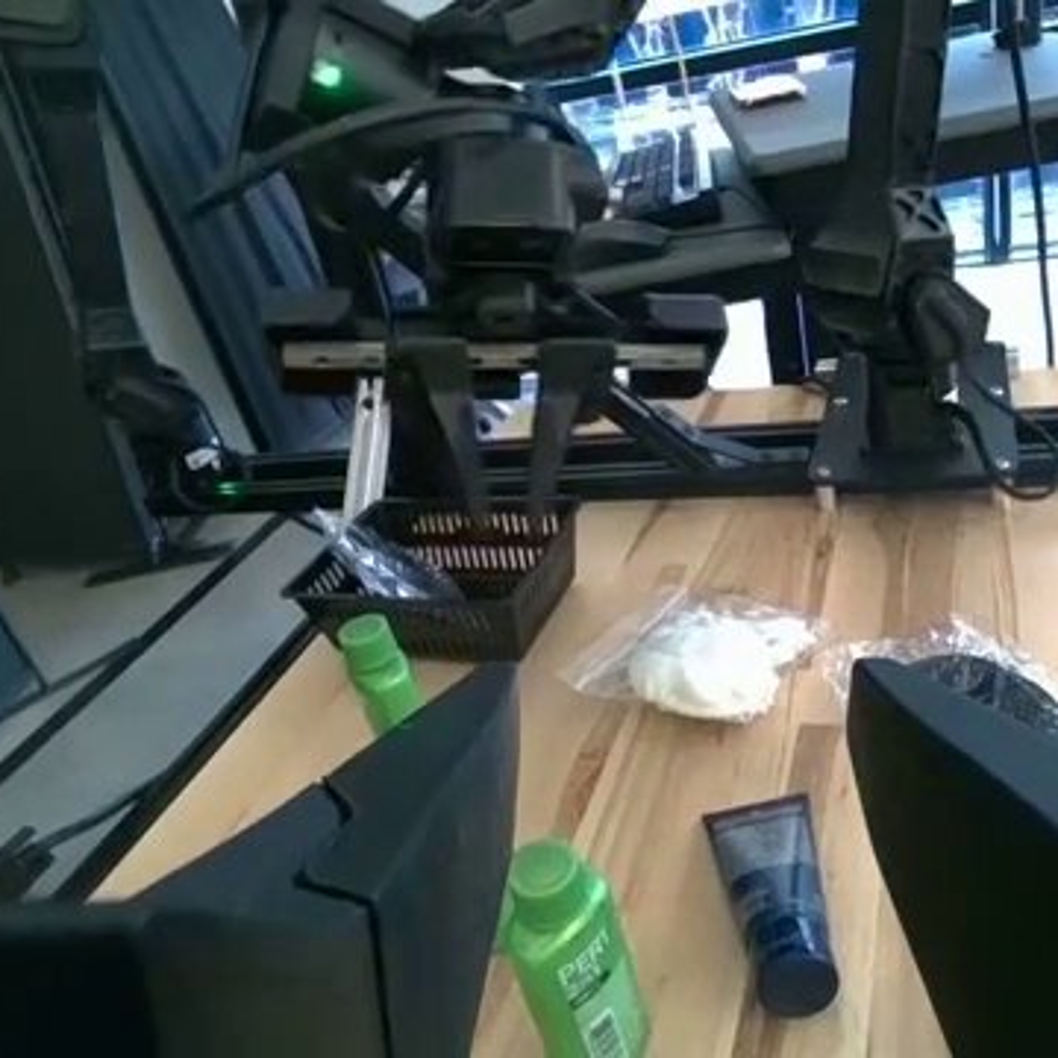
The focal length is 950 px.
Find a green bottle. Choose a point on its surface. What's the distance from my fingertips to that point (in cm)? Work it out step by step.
Where the fingertips would meet: at (702, 692), depth ≈ 10.9 cm
Green bottle: at (568, 944), depth ≈ 28.2 cm
Forward = object depth - fingertip depth = 28.2 - 10.9 = 17.3 cm
Right of the fingertips ≈ -2.3 cm
Down from the fingertips ≈ 10.5 cm
Straight-line distance = √(forward² + right² + down²) = √(17.3² + (-2.3)² + 10.5²) = 20.4 cm
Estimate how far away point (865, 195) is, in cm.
53.7
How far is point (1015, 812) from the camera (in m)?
0.07
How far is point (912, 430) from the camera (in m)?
0.60
